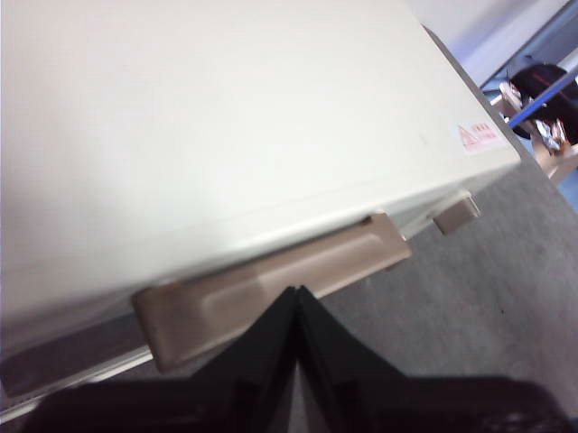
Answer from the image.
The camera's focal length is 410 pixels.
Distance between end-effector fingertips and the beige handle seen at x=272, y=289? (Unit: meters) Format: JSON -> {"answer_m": 0.05}
